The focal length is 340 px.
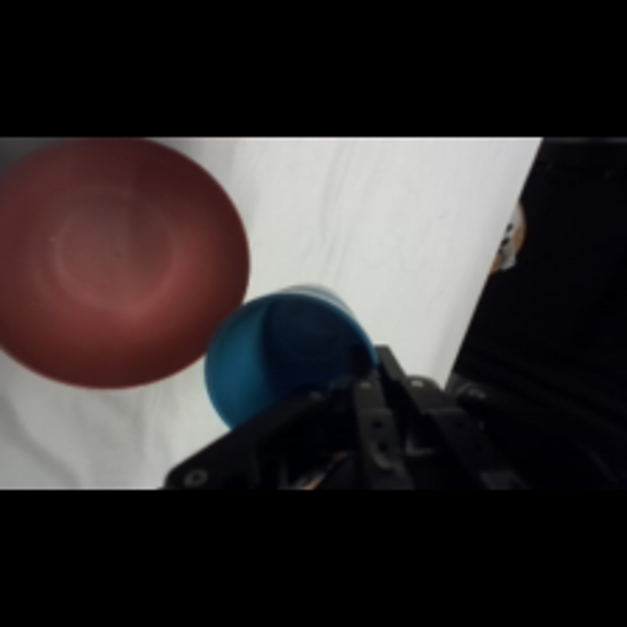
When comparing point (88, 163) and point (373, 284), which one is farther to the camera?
point (373, 284)

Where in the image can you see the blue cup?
[284,359]

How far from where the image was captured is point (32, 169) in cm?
20.0

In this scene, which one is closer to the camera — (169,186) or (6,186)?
(6,186)

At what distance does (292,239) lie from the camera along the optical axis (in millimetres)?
367

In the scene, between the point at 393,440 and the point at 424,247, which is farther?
the point at 424,247

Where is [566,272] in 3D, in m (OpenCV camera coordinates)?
(1.526, -0.272, 2.048)

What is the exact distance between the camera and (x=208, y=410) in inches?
14.94

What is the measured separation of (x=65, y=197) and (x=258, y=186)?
155 millimetres

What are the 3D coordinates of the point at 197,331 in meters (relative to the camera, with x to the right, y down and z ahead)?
(-0.099, 0.012, 0.286)

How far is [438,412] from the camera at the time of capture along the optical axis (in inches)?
3.73

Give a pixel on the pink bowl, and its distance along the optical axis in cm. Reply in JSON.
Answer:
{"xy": [116, 258], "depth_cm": 26.8}

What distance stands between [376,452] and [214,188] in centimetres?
22.2

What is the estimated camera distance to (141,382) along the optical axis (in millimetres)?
256

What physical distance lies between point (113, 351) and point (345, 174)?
0.29 metres

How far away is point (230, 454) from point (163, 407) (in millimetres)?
294

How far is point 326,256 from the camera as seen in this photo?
40.4 centimetres

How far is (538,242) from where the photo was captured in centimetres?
211.7

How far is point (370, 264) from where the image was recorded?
458 mm
